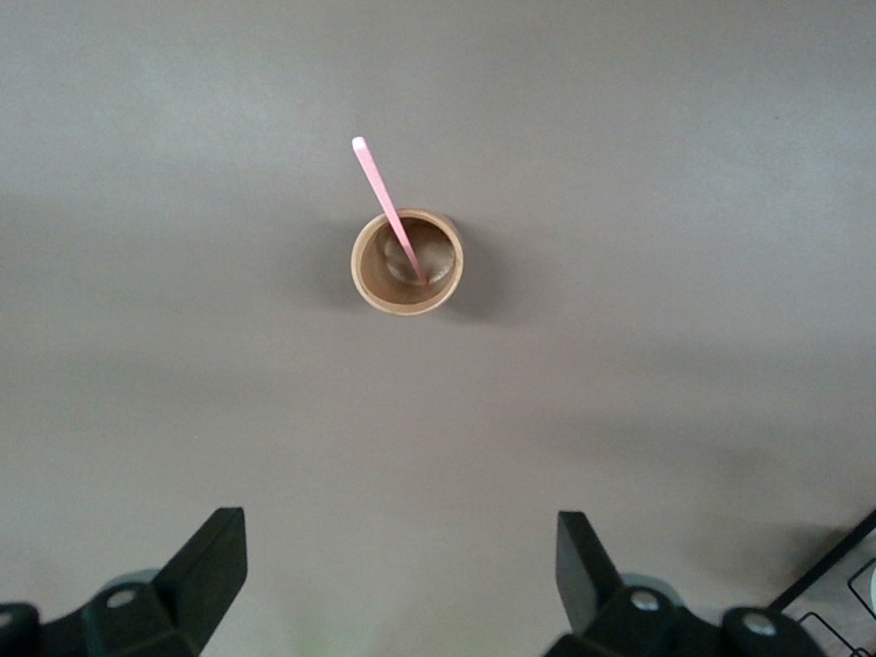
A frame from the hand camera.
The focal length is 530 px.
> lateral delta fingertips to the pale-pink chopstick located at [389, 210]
Left: 2.4 cm
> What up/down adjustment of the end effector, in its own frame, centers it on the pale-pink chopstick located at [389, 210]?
Up: 11.9 cm
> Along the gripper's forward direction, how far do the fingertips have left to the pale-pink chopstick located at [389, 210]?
22.2 cm
